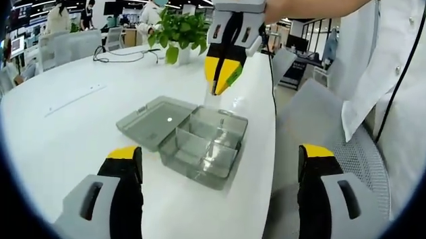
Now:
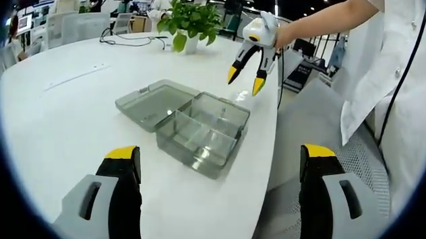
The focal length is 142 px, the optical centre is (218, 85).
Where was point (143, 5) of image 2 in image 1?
[133, 16]
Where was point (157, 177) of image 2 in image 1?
[165, 193]
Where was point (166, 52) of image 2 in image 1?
[159, 66]
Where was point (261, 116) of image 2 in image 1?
[259, 121]
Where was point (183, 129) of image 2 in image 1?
[185, 145]
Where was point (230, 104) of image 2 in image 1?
[228, 115]
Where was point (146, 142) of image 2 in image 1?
[150, 160]
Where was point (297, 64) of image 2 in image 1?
[291, 62]
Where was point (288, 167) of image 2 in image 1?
[290, 170]
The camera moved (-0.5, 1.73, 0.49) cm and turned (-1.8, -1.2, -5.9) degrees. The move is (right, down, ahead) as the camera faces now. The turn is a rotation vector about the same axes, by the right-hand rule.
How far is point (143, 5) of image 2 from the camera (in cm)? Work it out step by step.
Match in image 1: (133, 16)
Lens distortion: too large to triangulate
Estimated depth ≈ 393.7 cm
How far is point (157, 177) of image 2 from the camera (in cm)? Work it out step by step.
Match in image 1: (165, 193)
Lens distortion: too large to triangulate
Estimated depth ≈ 15.4 cm
